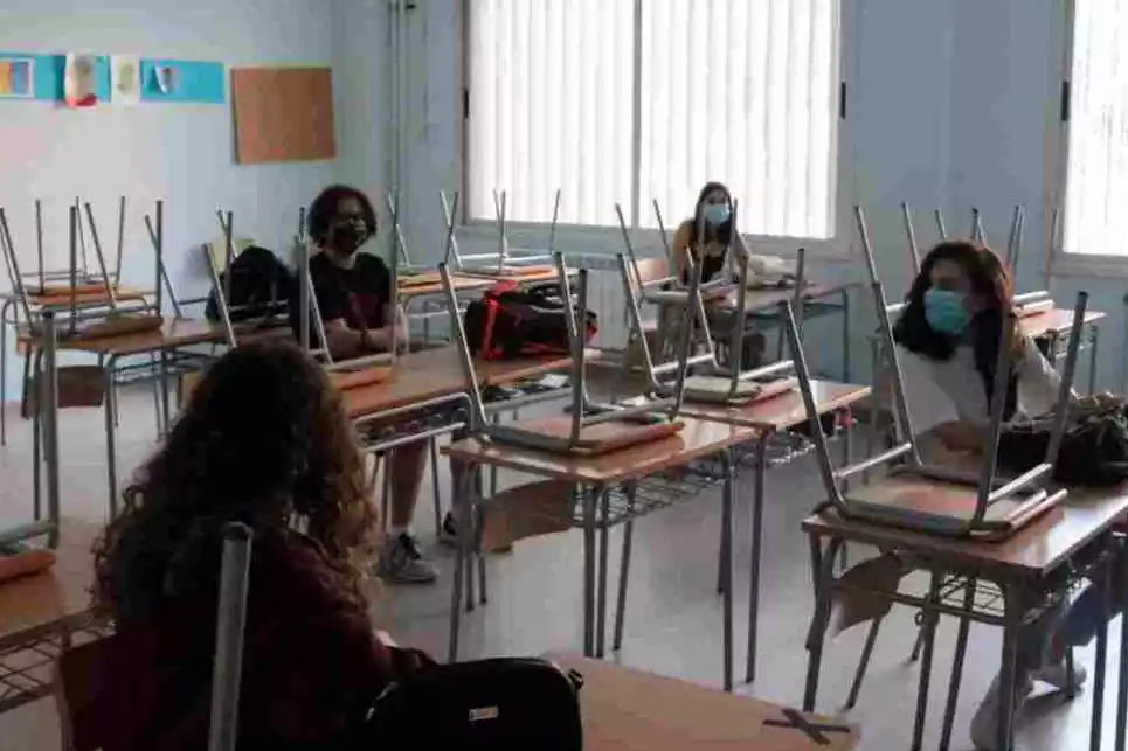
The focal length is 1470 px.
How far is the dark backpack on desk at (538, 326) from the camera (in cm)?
404.7
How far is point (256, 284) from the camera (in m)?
4.988
